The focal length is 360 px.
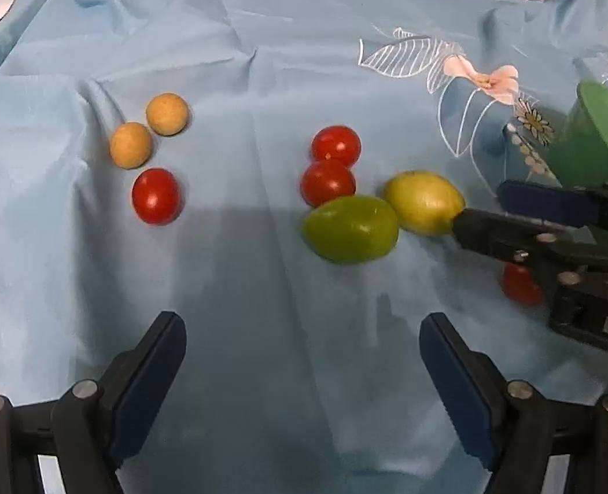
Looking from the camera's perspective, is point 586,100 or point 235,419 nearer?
point 235,419

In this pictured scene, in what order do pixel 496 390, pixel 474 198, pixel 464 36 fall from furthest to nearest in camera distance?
pixel 464 36, pixel 474 198, pixel 496 390

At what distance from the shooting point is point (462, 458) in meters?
0.132

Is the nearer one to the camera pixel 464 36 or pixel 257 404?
pixel 257 404

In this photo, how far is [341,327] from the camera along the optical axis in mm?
164

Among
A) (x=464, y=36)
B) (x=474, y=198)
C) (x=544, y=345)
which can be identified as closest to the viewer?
(x=544, y=345)

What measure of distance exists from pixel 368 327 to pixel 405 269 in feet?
0.132

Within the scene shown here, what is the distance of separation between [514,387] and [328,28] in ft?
1.069

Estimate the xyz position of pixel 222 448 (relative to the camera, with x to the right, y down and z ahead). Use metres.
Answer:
(-0.033, 0.083, 0.127)

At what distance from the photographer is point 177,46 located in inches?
8.17

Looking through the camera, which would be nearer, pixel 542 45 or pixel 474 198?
pixel 474 198

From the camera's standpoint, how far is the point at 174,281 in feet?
0.523

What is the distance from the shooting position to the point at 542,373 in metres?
0.150

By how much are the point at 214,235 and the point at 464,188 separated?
0.537 ft

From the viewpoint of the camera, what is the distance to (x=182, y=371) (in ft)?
0.460

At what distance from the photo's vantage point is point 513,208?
167 mm

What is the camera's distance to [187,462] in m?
0.120

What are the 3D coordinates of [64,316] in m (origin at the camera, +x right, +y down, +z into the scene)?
(-0.093, 0.029, 0.113)

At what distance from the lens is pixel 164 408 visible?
0.130 meters

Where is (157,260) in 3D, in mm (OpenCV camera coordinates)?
(-71, 7, 163)

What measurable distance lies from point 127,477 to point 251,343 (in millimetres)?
84

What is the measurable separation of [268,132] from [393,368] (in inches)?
6.15

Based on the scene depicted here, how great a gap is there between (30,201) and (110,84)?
9.0 centimetres
